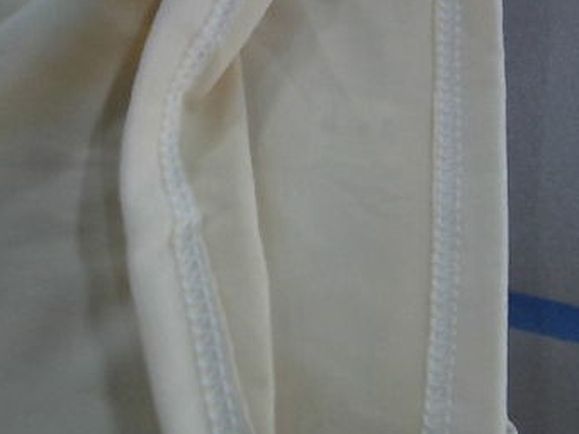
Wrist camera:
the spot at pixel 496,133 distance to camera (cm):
21.5
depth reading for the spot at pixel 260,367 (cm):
18.7
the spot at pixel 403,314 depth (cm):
19.6
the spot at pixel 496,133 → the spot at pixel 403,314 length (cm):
5.8
